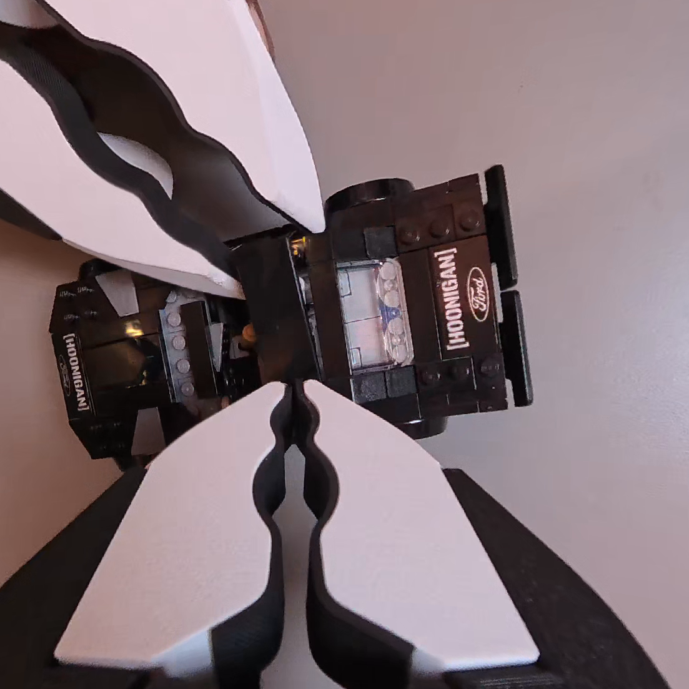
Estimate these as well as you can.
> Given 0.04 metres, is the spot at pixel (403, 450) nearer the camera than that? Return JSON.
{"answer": false}
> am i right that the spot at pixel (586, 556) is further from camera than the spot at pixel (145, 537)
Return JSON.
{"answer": true}
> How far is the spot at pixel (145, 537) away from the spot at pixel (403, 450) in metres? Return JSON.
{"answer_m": 0.052}
